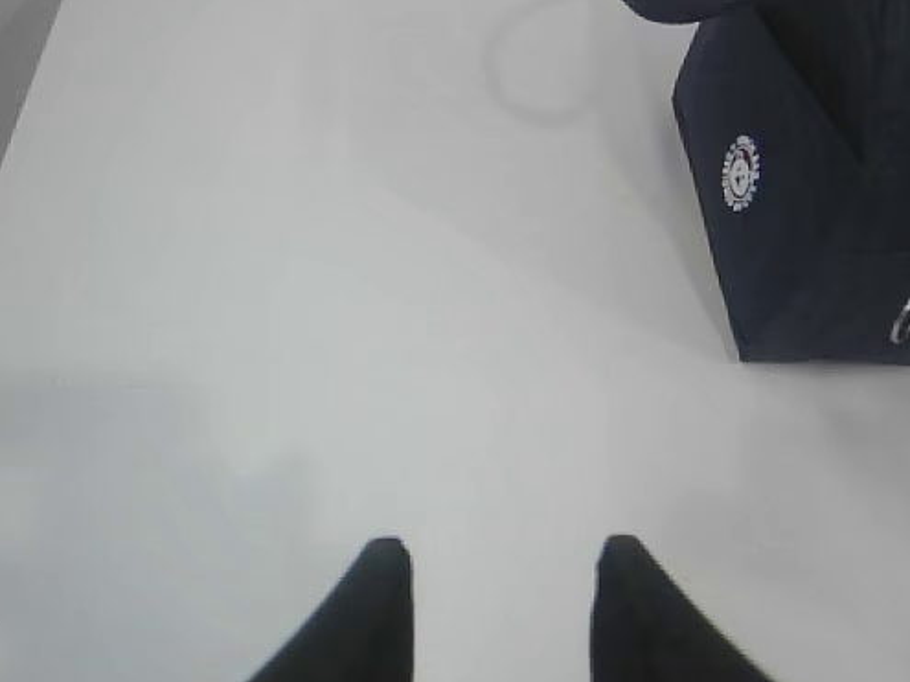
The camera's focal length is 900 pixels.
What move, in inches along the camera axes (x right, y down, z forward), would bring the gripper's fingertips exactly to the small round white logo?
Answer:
(4.5, -4.9, 11.7)
